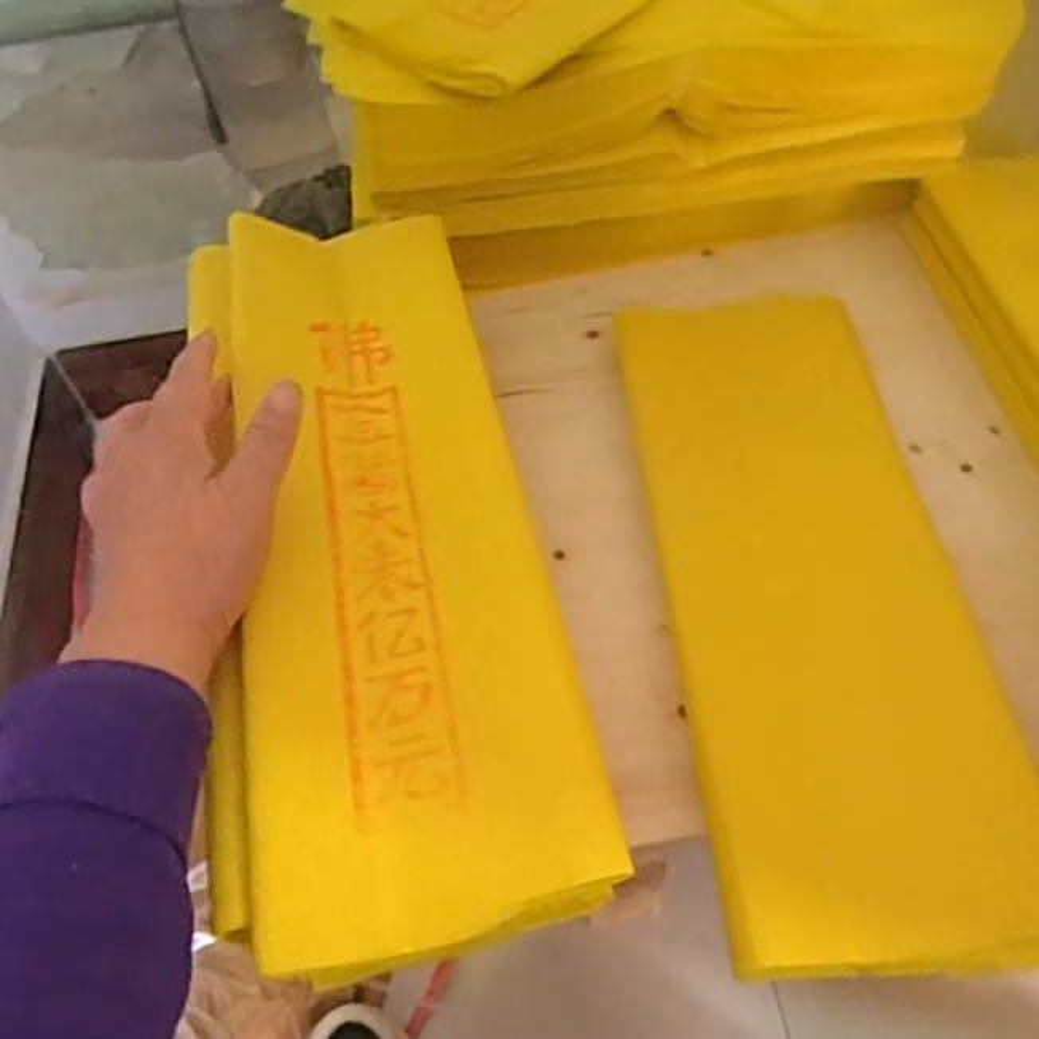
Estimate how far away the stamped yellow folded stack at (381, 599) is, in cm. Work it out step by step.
Edge pixels: (240, 213), (442, 957)
True span ≈ 32.9 cm
Apparent span = √((442 − 240)² + (957 − 213)²) = 771 px
Focal length ≈ 970 px
Depth = focal length × true span ÷ apparent span = 970 × 32.9 ÷ 771 = 41.4 cm
